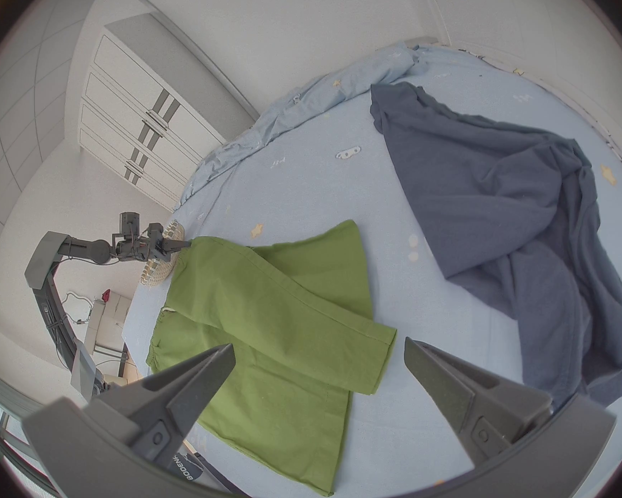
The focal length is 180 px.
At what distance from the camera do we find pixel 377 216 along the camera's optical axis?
227 millimetres

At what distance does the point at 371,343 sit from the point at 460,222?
0.459 feet

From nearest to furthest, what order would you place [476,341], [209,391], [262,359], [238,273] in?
[209,391], [476,341], [262,359], [238,273]

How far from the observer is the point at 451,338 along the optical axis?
0.122 meters

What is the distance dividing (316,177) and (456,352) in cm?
33.9

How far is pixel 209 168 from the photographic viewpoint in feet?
2.876

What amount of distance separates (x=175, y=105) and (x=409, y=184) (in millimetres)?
1622

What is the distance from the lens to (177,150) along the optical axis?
4.239 feet

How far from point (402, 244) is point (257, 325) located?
0.180 meters

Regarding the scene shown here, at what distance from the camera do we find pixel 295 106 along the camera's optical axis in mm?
583

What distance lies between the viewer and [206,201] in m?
0.719

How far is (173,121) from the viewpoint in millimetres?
1048

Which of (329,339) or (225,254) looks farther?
(225,254)

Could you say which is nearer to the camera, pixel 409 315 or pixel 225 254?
pixel 409 315

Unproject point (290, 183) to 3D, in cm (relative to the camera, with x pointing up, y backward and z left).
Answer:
(14.1, -38.7, 4.4)

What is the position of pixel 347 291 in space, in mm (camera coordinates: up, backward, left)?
(-44, -187, -38)

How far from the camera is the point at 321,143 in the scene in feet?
1.360

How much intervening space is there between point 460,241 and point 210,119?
1625 mm

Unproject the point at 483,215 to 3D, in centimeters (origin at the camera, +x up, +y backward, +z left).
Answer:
(3.2, -12.9, -15.8)

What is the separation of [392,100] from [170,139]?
5.672ft

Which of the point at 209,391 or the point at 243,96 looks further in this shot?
the point at 243,96

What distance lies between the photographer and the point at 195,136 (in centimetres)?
118.8

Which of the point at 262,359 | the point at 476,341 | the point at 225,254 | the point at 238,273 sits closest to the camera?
the point at 476,341
